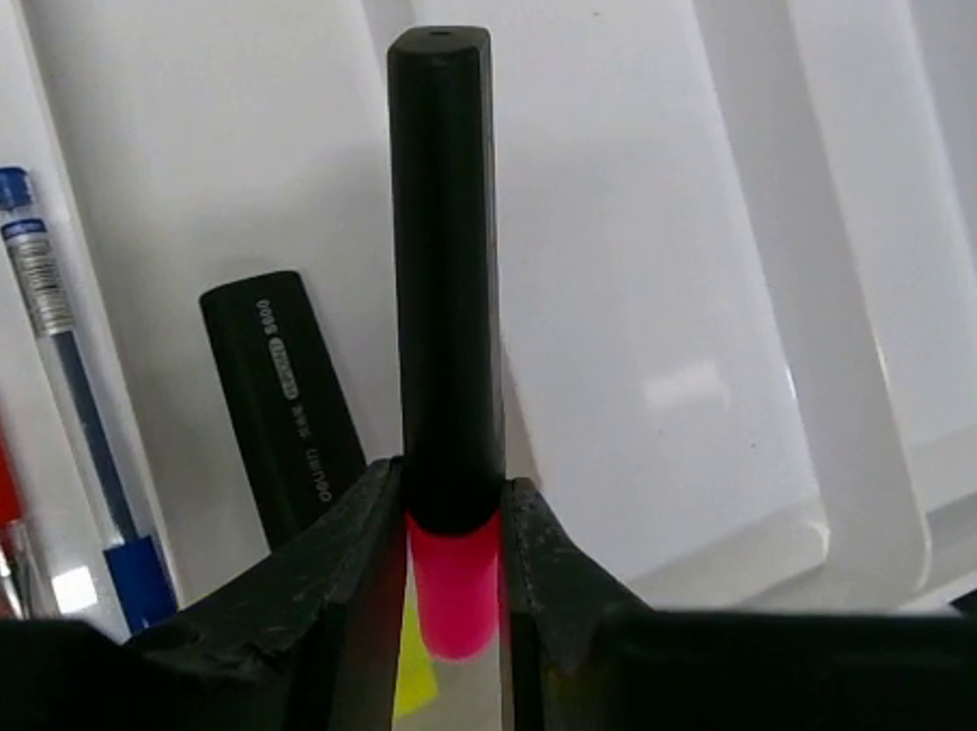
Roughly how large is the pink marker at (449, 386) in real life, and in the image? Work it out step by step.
Actual span ≈ 10.1 cm
Edge pixels: (437, 28), (459, 659)
Span in the image = sqrt((459 - 437)^2 + (659 - 28)^2) = 631 px
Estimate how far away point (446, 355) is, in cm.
12.4
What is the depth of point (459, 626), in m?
0.145
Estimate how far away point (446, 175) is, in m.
0.112
